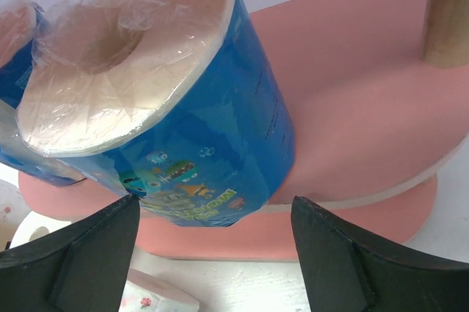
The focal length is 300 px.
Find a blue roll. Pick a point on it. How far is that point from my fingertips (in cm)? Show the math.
Where the fingertips would meet: at (214, 202), depth ≈ 14.9 cm
Blue roll: at (202, 158), depth ≈ 12.2 cm
Ahead = object depth - fingertip depth = 12.2 - 14.9 = -2.7 cm
Right of the fingertips ≈ -0.5 cm
Down from the fingertips ≈ -2.1 cm
Distance = √(ahead² + right² + down²) = √((-2.7)² + (-0.5)² + (-2.1)²) = 3.5 cm
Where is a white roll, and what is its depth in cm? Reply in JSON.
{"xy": [36, 226], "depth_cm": 38.0}
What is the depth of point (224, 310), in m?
0.35
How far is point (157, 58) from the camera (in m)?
0.11
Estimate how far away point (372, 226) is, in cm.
29.9
